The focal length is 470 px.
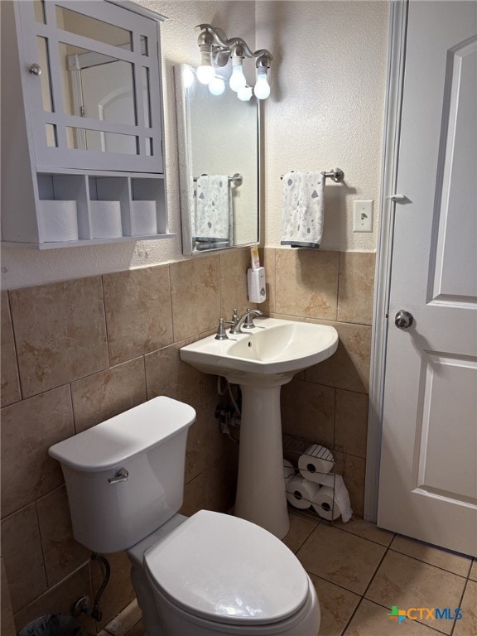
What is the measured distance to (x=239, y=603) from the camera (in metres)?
1.11

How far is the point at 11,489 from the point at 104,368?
41 centimetres

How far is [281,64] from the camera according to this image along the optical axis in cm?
188

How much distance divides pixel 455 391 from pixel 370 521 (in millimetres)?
738

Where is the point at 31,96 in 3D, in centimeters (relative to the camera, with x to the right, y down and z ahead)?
(-45, -48, 103)

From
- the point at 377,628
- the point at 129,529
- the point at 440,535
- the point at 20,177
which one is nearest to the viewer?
the point at 20,177

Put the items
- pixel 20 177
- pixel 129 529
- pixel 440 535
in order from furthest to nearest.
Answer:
1. pixel 440 535
2. pixel 129 529
3. pixel 20 177

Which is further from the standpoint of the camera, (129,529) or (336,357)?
(336,357)

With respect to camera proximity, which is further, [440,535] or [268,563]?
[440,535]

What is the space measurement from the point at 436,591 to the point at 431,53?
1.86 meters

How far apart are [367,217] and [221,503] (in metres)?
1.38

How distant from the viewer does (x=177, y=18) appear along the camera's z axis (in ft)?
5.11

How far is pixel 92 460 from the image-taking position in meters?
1.21

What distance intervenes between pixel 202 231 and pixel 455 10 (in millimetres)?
1084

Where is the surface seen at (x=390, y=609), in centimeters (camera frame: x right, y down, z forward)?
(53, 101, 163)

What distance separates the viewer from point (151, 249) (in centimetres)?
158

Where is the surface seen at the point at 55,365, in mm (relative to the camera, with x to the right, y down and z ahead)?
(-505, 131, 1293)

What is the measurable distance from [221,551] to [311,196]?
1.28 meters

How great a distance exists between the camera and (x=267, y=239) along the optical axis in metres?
2.08

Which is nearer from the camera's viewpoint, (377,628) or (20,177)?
(20,177)

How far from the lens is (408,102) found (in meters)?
1.61

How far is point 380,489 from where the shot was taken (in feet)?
6.48

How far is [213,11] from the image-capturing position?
1711 millimetres
